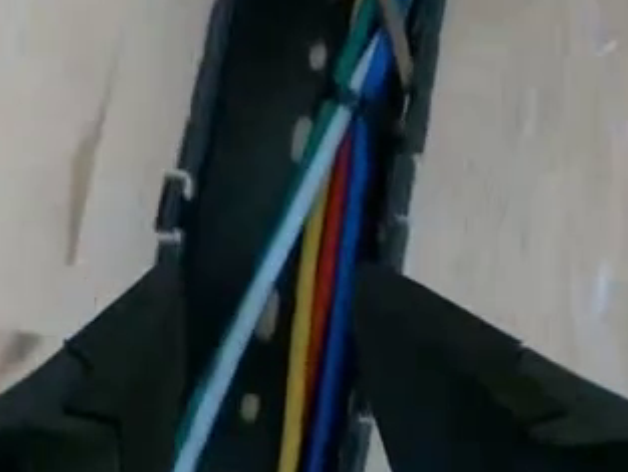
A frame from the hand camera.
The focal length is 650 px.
Q: how far away is the spot at column 89, row 9 from the camera in this shot
In centimetres, please. Return JSON.
A: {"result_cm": 19}
Q: Taking depth into account, what's the distance between the spot at column 139, row 372 and the spot at column 275, row 61, in centimetres? Return JSON.
A: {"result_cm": 14}
Q: Estimate the distance that separates the spot at column 602, row 127 and the spot at column 89, row 9. In centimetres, please. Return JSON.
A: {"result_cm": 16}
Q: Say the depth of the spot at column 113, row 41. In centimetres, please. Return JSON.
A: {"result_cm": 19}
Q: Calculate the distance from the spot at column 113, row 41 to the spot at column 229, row 238. In centimetres, please. Return JSON.
A: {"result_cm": 7}
Q: Depth of the spot at column 229, row 238 from the viewer, in centimetres? Return JSON.
A: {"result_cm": 18}
Q: Seen from the camera, which is farther off, the spot at column 173, row 223 or the spot at column 139, row 372? Return JSON.
A: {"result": "spot at column 173, row 223"}
Q: Work out how far the spot at column 602, row 127 is from the camera's viewpoint. In centimetres, please. Return JSON.
A: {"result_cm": 20}
